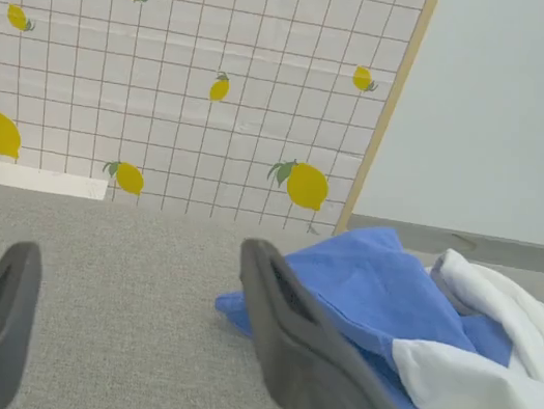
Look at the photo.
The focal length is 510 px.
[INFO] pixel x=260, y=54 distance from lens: 877mm
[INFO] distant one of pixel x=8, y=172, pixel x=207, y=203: pixel x=207, y=203
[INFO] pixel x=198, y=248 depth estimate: 397mm
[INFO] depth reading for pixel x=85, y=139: 879mm
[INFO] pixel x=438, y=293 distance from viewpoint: 296mm
